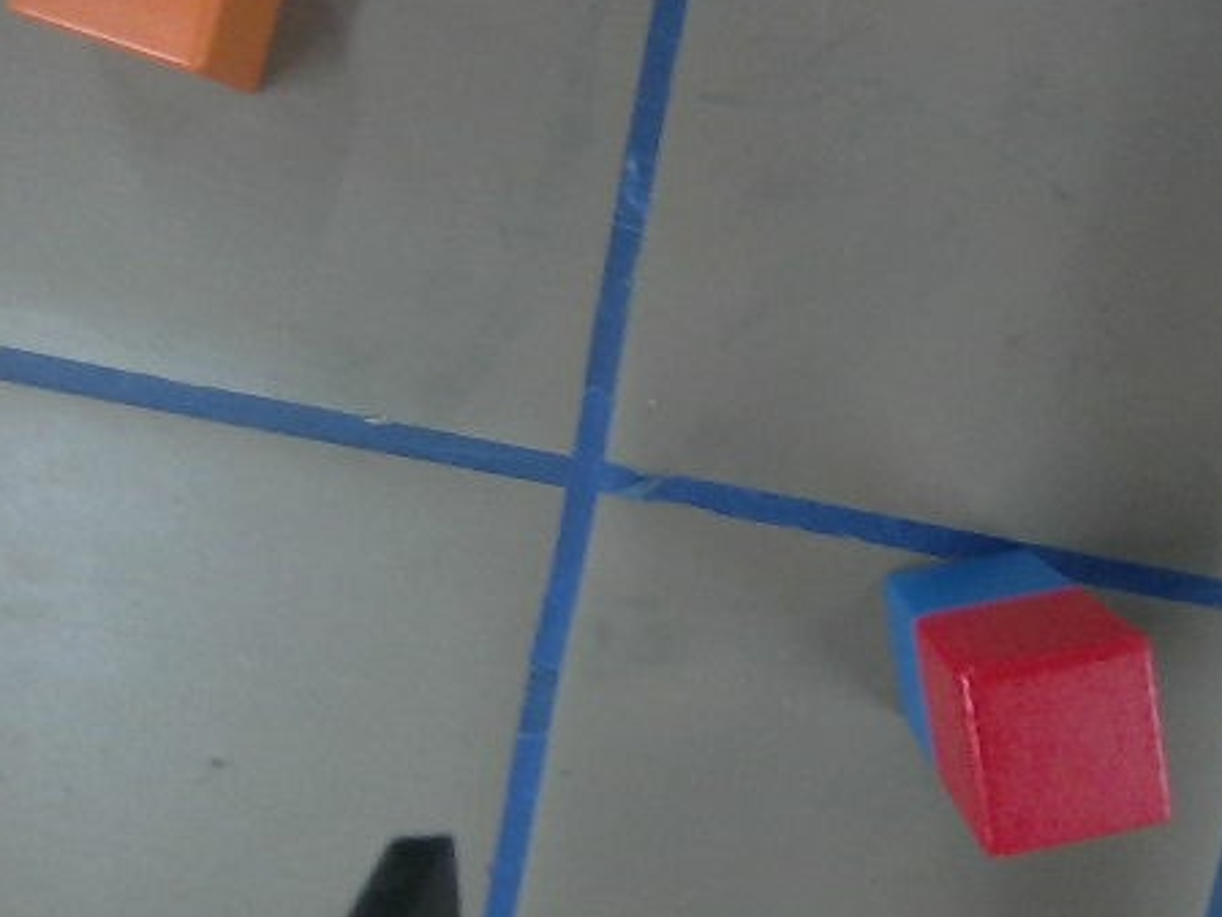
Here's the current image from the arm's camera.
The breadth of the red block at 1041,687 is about 6.0 cm.
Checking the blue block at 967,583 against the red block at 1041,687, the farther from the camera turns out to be the blue block.
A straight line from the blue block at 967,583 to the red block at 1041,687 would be 6.6 cm long.
